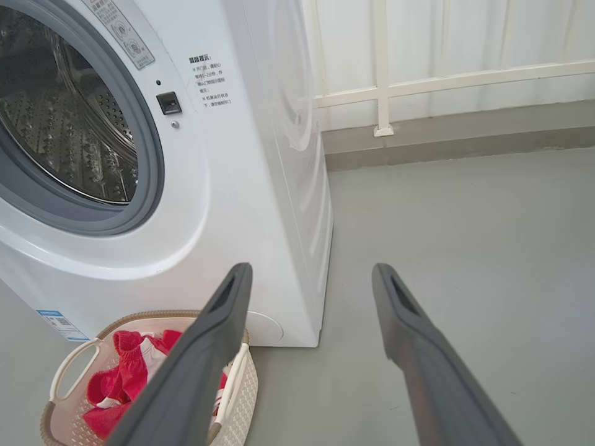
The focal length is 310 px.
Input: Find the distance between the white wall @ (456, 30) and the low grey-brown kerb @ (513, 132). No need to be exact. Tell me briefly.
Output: Just about 39 centimetres.
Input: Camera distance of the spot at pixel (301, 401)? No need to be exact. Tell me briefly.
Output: I'd estimate 49 centimetres.
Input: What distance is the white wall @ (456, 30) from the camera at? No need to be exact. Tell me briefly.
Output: Somewhere near 100 centimetres.
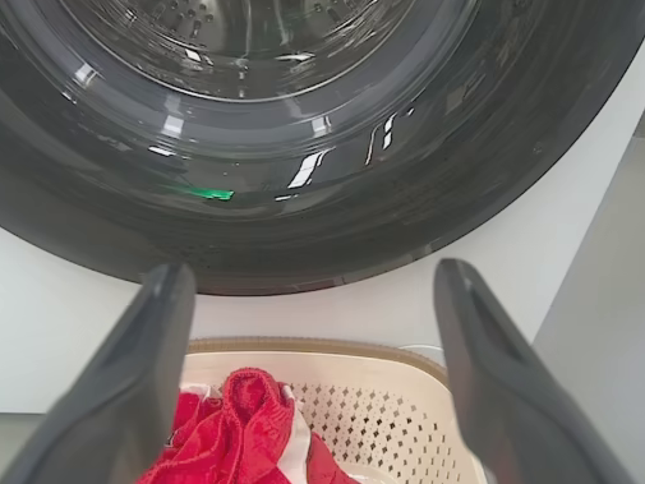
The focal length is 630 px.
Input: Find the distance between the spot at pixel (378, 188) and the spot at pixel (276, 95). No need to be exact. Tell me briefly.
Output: Just about 10 centimetres.
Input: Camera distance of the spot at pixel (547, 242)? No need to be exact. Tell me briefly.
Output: I'd estimate 49 centimetres.
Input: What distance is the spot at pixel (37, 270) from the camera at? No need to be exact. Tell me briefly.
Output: Somewhere near 47 centimetres.
